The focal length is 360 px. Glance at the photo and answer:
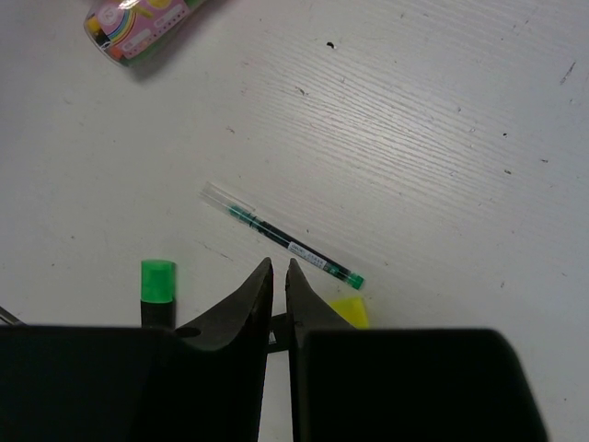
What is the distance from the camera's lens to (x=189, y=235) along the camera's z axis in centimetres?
29.2

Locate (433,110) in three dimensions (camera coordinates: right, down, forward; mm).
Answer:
(93, -78, 242)

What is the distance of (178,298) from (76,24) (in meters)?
0.256

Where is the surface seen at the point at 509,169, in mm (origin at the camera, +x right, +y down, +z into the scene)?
(139, -37, 232)

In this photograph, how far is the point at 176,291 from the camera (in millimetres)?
297

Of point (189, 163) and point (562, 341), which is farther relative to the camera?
point (189, 163)

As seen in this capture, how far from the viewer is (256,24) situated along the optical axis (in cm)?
27.2

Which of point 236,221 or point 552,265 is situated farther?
point 236,221

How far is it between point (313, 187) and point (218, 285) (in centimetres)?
10.8

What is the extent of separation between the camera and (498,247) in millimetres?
235

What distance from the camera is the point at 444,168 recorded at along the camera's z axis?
24.2cm

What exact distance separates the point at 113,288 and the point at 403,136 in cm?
26.8

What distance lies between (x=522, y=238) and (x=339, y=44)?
0.597ft

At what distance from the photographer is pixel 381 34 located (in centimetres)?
24.9

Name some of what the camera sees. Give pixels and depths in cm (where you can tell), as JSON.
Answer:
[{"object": "green highlighter", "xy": [157, 281], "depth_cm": 28.4}, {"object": "green-ended pen", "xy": [285, 244], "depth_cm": 27.0}, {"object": "yellow highlighter", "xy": [348, 311]}]

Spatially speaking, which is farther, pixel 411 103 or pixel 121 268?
pixel 121 268

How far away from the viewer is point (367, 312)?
0.257m

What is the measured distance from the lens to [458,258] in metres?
0.241
